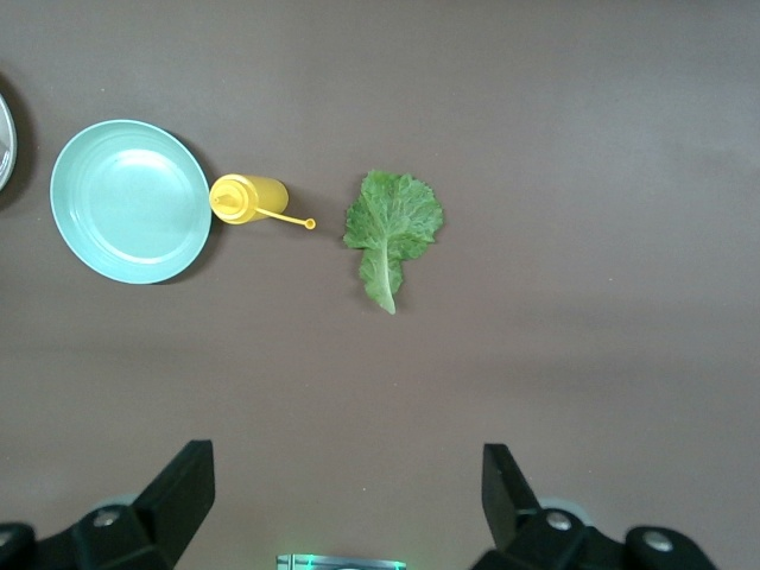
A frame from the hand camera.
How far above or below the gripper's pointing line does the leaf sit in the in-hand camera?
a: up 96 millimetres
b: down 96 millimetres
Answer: a
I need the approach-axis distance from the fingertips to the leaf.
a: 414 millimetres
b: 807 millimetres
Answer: a
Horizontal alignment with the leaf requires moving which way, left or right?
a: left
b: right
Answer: b
